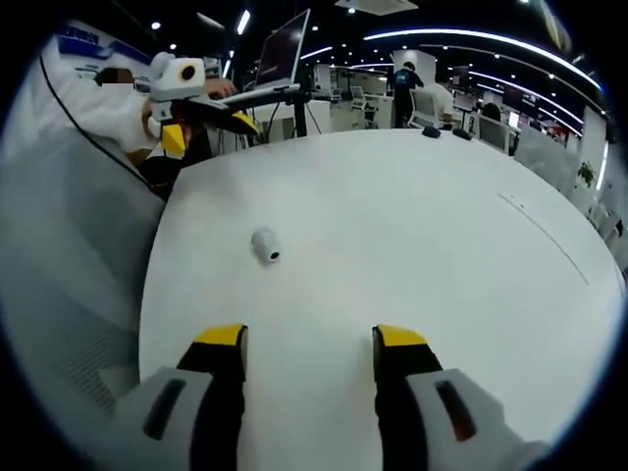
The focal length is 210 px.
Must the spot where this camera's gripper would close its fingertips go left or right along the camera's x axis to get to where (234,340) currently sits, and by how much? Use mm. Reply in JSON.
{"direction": "left", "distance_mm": 45}

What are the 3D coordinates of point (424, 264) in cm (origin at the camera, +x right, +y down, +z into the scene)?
(10.5, 2.6, 17.4)

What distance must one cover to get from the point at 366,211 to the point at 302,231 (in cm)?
8.2

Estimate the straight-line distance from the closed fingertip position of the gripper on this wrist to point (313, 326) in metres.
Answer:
0.014

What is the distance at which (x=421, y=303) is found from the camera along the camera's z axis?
0.143 meters

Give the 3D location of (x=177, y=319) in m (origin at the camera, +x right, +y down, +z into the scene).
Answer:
(-0.117, 0.071, 0.140)

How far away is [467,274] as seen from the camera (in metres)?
0.158

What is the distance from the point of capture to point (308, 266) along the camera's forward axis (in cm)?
18.2

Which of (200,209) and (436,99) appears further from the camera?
(436,99)

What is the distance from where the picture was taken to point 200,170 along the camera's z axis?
1.341 feet

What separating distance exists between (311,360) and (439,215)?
0.743 feet

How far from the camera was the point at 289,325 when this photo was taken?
0.140 meters

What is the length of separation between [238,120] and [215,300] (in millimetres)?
228

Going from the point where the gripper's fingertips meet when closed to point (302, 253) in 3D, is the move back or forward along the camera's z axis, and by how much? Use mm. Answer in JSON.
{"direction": "forward", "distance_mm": 69}

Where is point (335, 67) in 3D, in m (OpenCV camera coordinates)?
(0.639, -4.918, 4.470)

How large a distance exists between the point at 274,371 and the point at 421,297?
0.125 meters

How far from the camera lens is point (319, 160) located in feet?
1.249

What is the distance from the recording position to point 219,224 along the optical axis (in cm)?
23.9

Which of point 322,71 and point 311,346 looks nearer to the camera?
point 311,346

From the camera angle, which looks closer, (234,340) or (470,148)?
(234,340)

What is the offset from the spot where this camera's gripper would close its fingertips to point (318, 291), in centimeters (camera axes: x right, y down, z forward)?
(0.0, -1.8, 3.6)

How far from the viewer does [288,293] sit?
16.1cm

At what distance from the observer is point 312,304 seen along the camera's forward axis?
0.500ft

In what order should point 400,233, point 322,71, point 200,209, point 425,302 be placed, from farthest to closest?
point 322,71 > point 200,209 > point 400,233 > point 425,302

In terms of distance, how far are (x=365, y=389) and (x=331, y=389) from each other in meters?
0.022

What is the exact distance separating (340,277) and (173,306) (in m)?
0.155

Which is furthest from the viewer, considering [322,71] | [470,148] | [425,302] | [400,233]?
[322,71]
